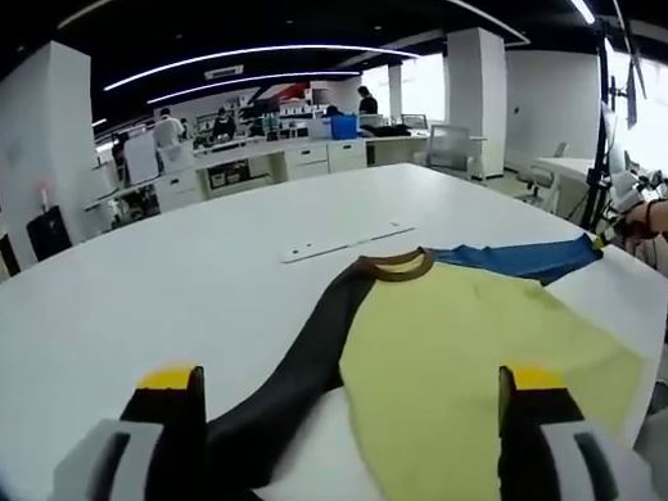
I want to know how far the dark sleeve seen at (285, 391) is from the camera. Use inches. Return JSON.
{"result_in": 9.0}
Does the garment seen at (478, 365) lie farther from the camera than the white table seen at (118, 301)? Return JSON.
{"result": false}
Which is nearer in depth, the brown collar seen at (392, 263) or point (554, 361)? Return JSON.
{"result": "point (554, 361)"}
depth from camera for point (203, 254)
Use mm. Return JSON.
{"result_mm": 548}
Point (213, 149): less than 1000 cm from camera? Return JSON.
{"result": true}
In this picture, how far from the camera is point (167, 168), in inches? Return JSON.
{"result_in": 69.4}
